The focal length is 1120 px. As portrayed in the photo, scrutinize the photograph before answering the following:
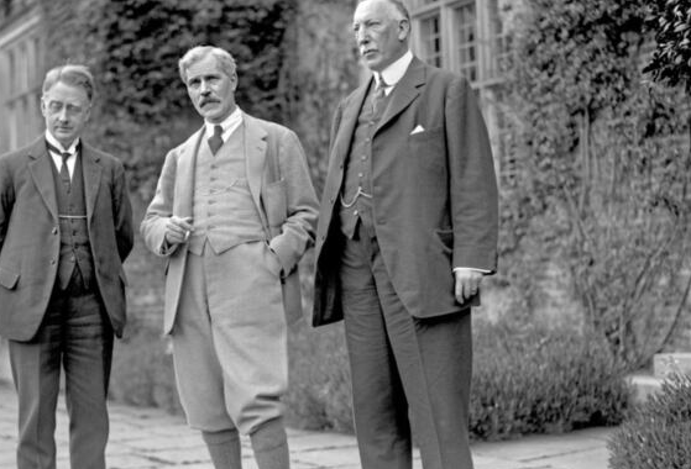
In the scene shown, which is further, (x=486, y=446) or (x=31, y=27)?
(x=31, y=27)

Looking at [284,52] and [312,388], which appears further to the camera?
[284,52]

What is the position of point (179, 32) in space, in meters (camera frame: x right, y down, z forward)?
(-1.51, -1.84, 10.21)

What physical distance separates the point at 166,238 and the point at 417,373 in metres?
0.96

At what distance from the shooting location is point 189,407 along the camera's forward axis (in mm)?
3849

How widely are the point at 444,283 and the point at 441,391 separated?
348mm

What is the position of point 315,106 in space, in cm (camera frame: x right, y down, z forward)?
(-26, -113, 997)

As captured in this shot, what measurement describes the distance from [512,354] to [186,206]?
321cm

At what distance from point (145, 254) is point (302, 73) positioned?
2205mm

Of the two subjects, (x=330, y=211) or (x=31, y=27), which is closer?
(x=330, y=211)

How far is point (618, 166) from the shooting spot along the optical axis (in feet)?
23.9

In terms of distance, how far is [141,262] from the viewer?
33.8 feet

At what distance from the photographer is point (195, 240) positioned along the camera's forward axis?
3835 mm

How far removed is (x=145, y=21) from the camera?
1012 centimetres

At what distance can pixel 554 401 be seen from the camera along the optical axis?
6.24m

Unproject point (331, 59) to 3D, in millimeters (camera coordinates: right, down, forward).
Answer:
(-119, -1522, 9821)

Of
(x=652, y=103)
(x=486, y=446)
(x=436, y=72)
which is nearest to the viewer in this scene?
(x=436, y=72)

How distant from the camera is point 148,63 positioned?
10.2m

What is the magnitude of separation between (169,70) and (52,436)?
6.74m

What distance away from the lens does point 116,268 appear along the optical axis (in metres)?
3.98

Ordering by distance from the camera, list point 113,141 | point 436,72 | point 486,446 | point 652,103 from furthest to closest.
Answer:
1. point 113,141
2. point 652,103
3. point 486,446
4. point 436,72

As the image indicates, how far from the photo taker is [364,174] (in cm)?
375

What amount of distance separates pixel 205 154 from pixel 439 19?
5346 mm
